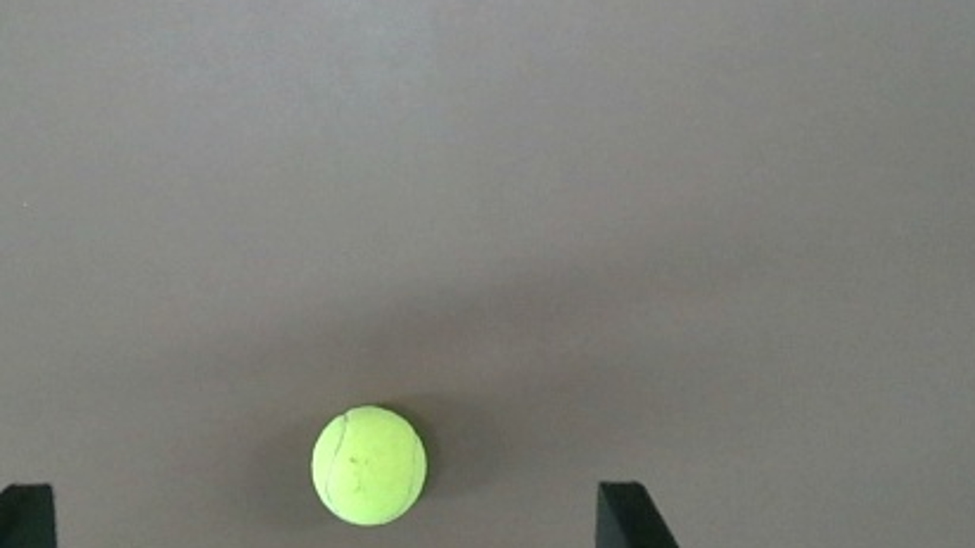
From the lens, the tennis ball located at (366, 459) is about 505 millimetres away.
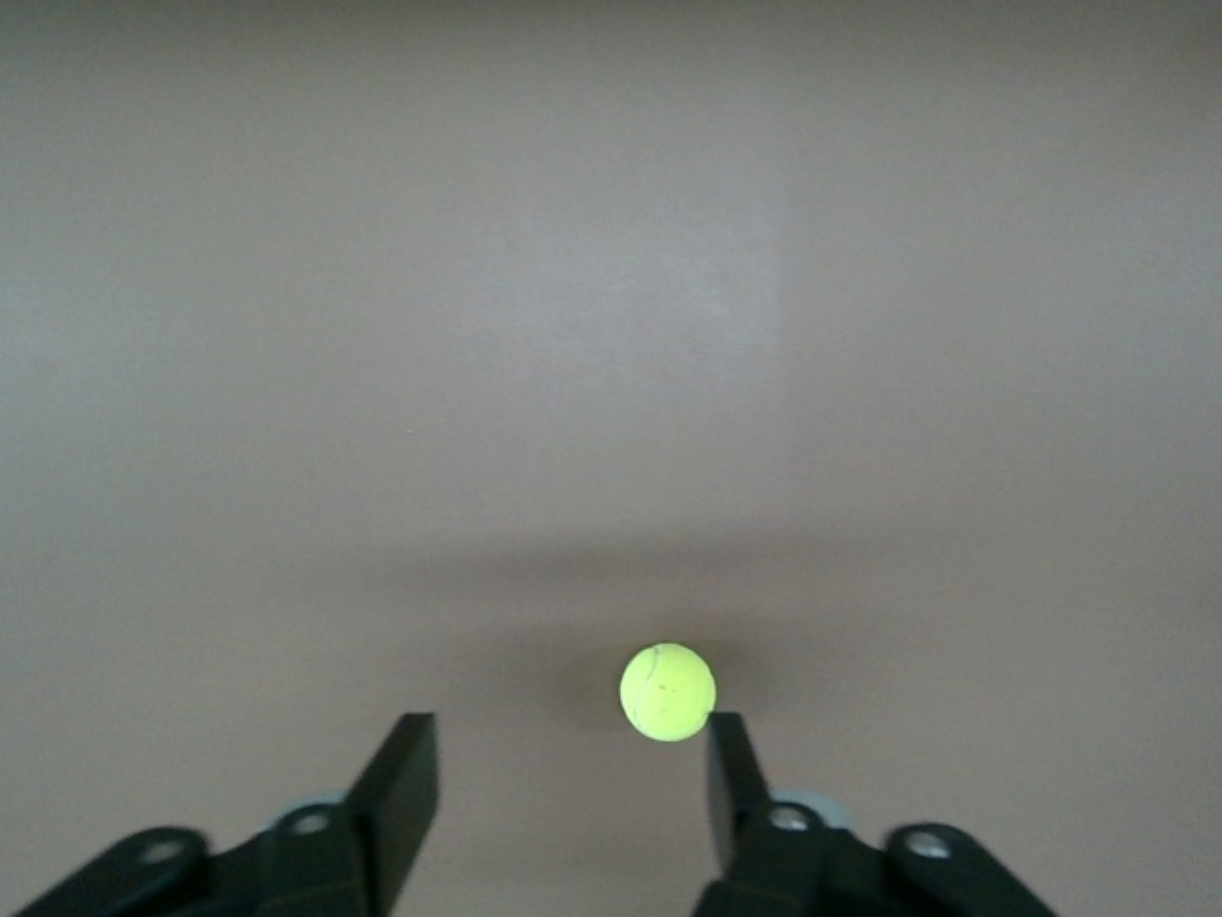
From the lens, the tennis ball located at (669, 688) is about 487 millimetres away.
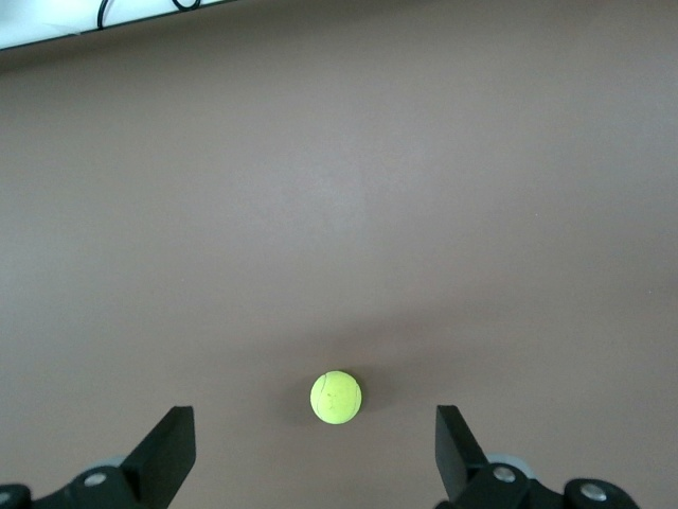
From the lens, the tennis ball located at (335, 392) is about 508 millimetres away.
